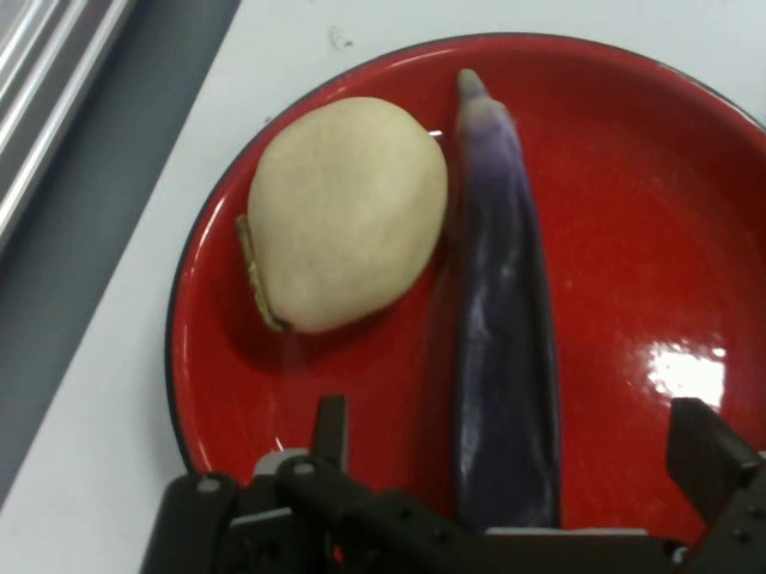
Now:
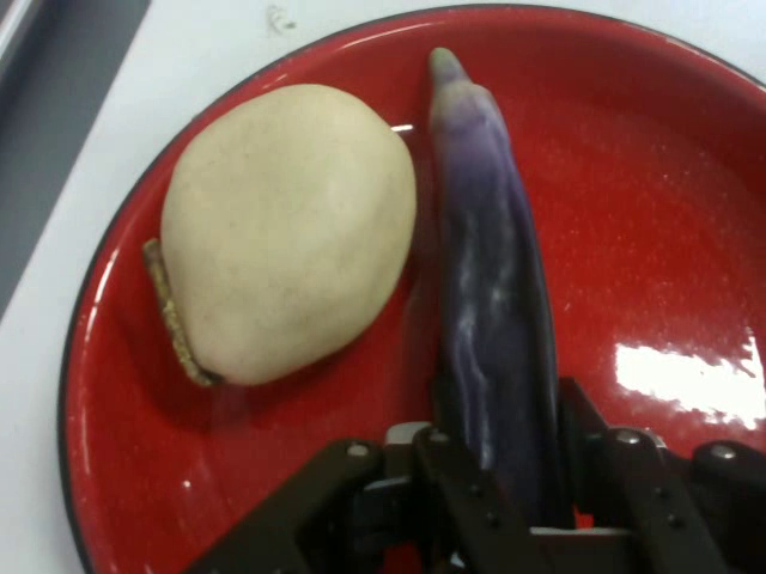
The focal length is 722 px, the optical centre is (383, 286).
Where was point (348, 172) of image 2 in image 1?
[394, 169]
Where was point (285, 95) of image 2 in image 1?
[346, 106]
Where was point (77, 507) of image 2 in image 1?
[178, 417]
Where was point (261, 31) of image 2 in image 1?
[324, 48]
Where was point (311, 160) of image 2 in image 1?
[366, 158]
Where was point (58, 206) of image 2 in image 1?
[157, 189]
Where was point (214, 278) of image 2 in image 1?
[289, 246]
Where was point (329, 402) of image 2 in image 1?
[371, 352]
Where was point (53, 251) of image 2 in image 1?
[153, 225]
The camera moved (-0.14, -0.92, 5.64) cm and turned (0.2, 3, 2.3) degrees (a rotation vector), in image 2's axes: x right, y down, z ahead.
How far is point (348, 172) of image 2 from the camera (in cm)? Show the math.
Same point in image 1: (394, 169)
Lens distortion: small
Without the rotation = (394, 169) rotated by (-0.2, -3, -2.3) degrees = (352, 172)
Disparity in x = 352 - 348 = 4 px, too small to triangulate
Estimated depth: about 19.8 cm
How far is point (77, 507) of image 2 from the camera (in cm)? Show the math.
Same point in image 1: (178, 417)
Lens distortion: small
Without the rotation = (178, 417) rotated by (-0.2, -3, -2.3) degrees = (142, 431)
Disparity in y = 431 - 507 = -76 px
Pixels from centre = 431 - 286 = 145 px
Depth = (focal length * move down - pixels from centre * move ahead) / disparity = (722 * (-0.92) - 145 * 5.64) / (-76) = (-664.24 - 817.8) / (-76) = -1482.04 / (-76) = 19.5 cm
